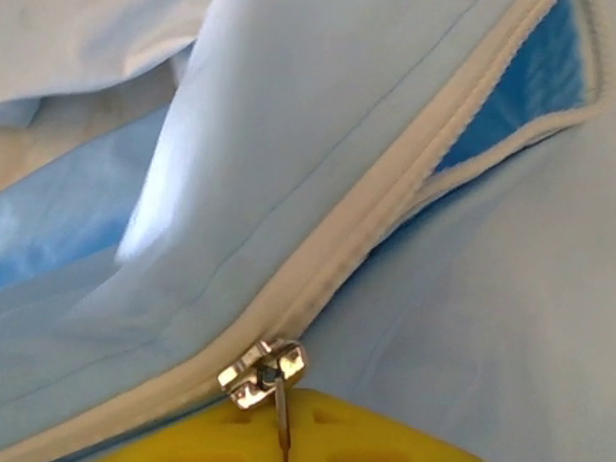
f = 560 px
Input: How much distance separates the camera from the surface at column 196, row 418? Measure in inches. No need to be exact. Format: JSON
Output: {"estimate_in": 3}
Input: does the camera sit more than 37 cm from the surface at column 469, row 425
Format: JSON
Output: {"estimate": false}
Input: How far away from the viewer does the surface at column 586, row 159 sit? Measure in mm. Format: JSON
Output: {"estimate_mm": 208}
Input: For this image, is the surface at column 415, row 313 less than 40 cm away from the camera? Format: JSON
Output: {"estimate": true}
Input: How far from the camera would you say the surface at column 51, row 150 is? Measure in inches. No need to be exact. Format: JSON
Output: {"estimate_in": 11}
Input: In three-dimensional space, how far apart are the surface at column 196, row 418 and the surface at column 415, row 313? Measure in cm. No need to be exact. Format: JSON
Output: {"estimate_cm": 15}
